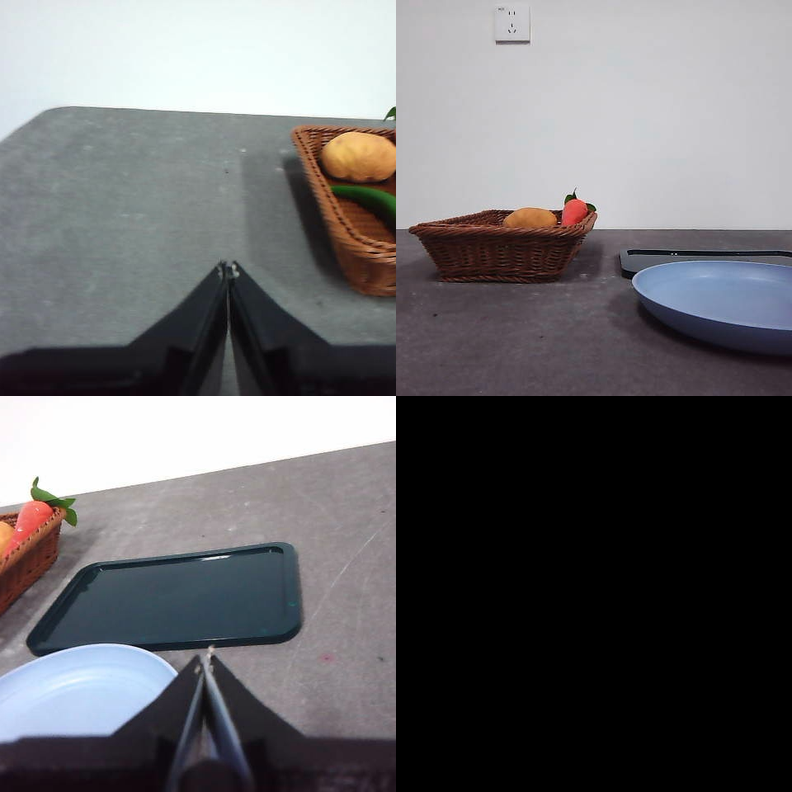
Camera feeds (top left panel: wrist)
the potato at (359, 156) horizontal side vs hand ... right
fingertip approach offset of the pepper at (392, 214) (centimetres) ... 22.7
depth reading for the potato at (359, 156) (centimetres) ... 44.9
